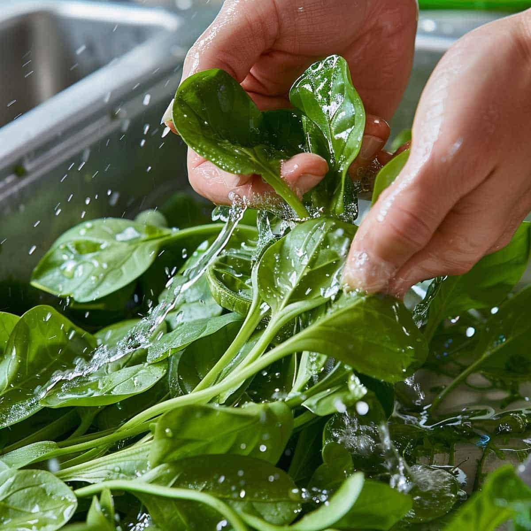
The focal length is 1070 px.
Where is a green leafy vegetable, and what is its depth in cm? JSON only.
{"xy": [332, 116], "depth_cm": 45.5}
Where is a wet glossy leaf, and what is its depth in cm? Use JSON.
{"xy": [104, 255], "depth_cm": 57.9}
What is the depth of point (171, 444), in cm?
39.3
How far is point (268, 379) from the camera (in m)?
0.454
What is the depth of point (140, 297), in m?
0.598
